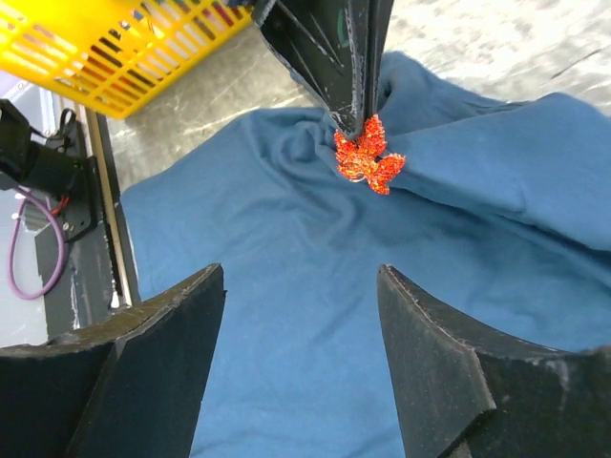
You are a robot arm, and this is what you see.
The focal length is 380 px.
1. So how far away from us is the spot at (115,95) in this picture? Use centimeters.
~48.5 cm
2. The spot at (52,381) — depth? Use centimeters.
~5.3 cm
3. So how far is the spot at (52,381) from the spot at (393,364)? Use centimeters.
~9.5 cm
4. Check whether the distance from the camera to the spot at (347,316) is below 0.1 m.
no
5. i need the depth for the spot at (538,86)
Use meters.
~0.318 m
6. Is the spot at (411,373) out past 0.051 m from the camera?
yes
